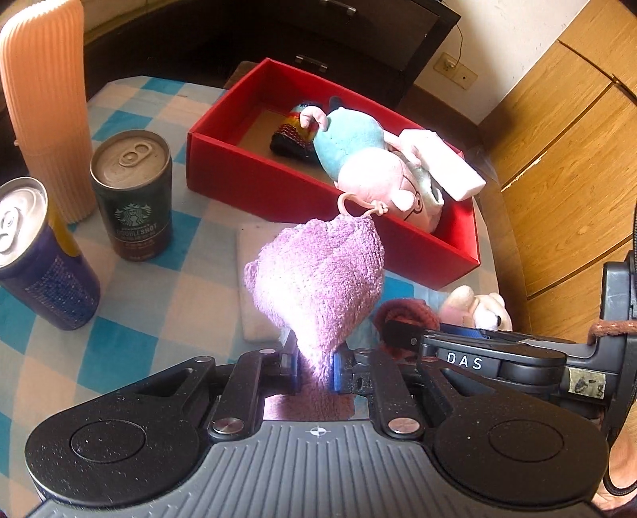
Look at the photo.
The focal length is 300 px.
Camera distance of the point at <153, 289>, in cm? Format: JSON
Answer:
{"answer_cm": 20.3}
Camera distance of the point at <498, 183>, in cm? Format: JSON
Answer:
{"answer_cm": 84.1}
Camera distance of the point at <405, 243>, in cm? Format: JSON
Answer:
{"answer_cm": 24.9}
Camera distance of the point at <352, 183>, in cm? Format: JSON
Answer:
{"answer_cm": 23.8}
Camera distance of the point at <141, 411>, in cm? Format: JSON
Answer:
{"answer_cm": 5.7}
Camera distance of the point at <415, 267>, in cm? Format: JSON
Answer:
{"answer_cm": 27.7}
